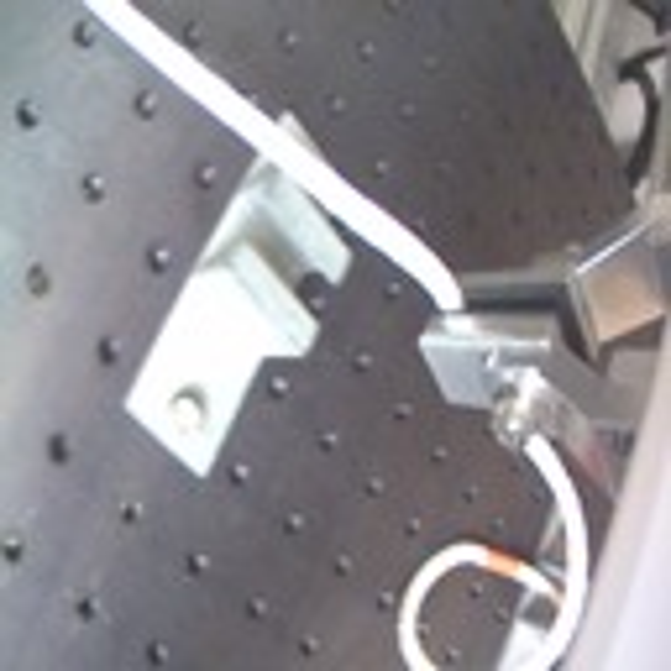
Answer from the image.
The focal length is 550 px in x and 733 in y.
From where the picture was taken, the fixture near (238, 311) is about 153 millimeters away.
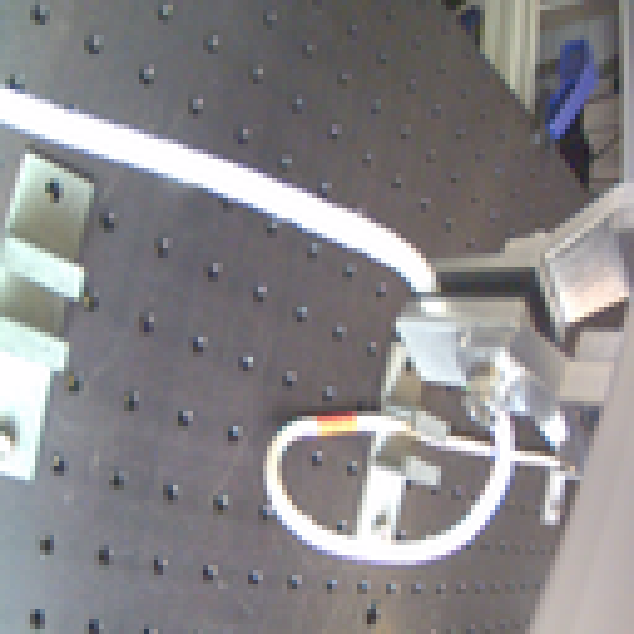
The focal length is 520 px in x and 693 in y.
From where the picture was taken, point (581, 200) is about 462 millimeters away.
